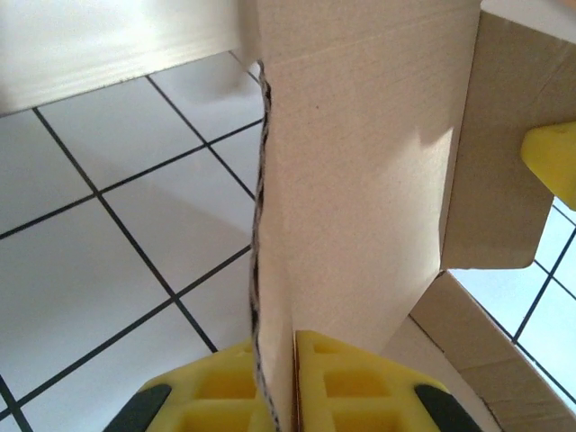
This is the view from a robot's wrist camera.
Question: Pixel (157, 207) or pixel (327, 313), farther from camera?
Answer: pixel (157, 207)

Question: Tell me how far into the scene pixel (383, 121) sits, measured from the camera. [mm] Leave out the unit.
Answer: 114

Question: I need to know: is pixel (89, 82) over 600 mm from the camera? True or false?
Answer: False.

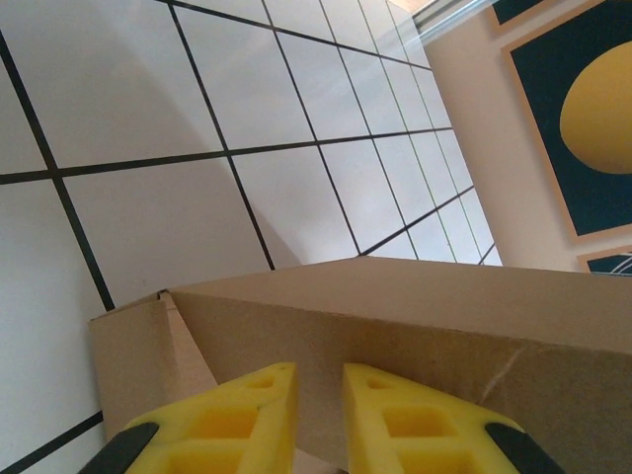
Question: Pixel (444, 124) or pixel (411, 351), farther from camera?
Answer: pixel (444, 124)

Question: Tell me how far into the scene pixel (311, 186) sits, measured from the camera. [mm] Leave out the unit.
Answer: 300

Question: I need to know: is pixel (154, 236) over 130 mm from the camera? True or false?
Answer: True.

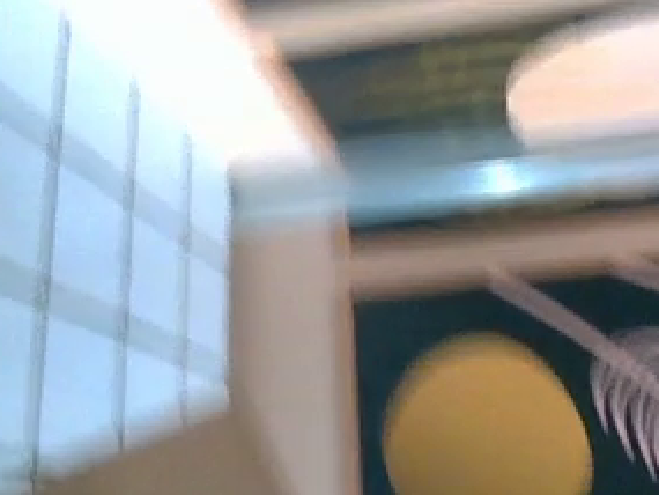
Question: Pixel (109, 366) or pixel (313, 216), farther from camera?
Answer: pixel (313, 216)

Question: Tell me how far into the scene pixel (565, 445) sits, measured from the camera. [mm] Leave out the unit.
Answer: 788

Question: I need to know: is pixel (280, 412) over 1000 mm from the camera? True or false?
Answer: False.

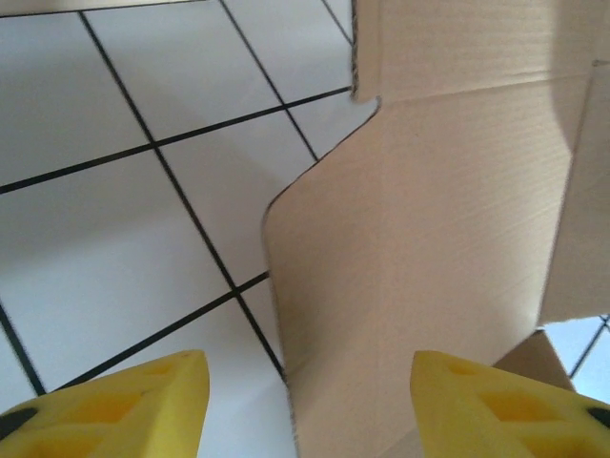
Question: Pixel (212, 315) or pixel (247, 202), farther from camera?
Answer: pixel (247, 202)

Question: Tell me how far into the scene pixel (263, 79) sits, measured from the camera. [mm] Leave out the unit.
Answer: 275

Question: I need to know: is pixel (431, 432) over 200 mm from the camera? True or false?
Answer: False.

